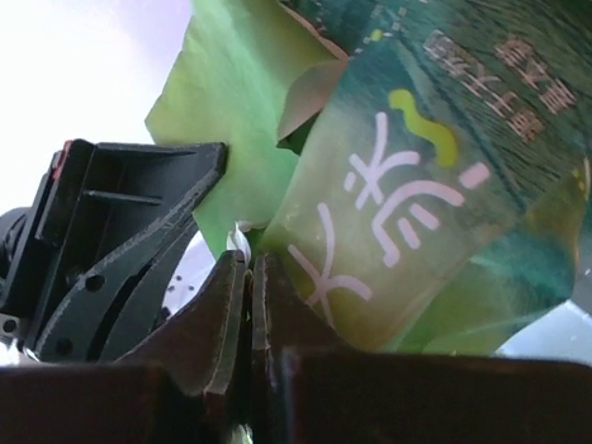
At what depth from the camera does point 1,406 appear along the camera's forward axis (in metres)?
0.031

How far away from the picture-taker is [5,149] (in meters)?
0.806

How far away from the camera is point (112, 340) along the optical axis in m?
0.243

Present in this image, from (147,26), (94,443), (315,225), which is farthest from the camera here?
(147,26)

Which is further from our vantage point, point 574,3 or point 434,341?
point 434,341

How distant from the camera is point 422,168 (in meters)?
0.129

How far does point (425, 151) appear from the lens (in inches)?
5.06

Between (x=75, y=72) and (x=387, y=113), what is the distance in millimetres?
772

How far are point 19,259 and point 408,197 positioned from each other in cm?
19.2

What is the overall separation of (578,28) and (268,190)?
98 millimetres

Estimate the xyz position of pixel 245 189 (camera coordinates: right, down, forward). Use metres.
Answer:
(-0.018, -0.012, 0.190)

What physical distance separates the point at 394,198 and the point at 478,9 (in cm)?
4.7

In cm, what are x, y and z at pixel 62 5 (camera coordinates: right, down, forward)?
(-33.3, -30.9, 73.2)

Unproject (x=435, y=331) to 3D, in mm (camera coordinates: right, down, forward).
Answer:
(36, 28, 146)

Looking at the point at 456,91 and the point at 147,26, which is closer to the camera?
the point at 456,91

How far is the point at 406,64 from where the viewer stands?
128 millimetres

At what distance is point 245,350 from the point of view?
0.083m

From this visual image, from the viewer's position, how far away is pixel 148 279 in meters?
0.237

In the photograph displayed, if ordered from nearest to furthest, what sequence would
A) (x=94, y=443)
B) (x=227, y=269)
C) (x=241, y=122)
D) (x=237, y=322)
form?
(x=94, y=443), (x=237, y=322), (x=227, y=269), (x=241, y=122)

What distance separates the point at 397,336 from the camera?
0.138 m

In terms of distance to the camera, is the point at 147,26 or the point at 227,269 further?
the point at 147,26

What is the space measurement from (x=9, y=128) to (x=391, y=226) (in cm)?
81.8

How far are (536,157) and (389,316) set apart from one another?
5.0 cm
